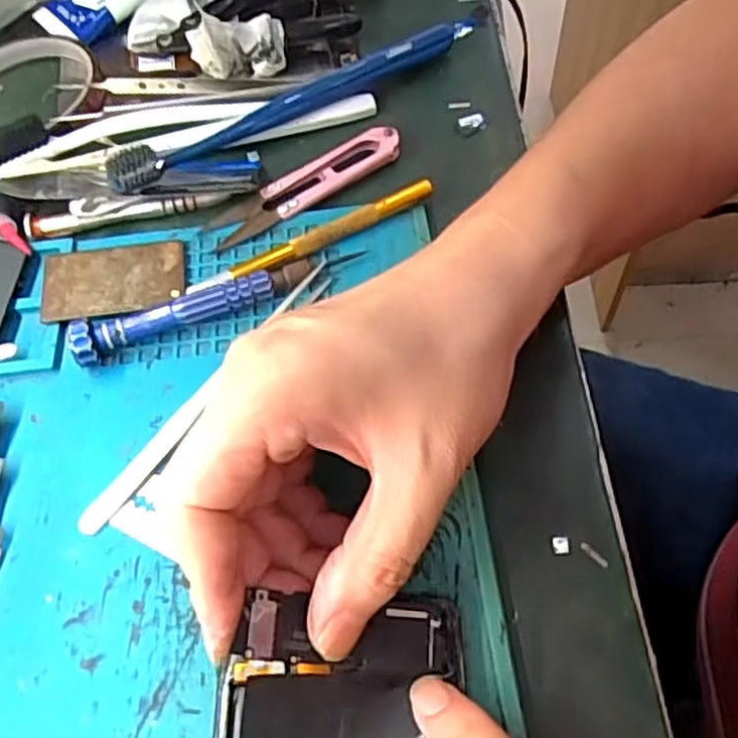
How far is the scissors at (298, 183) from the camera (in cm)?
32.6
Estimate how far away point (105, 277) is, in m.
0.31
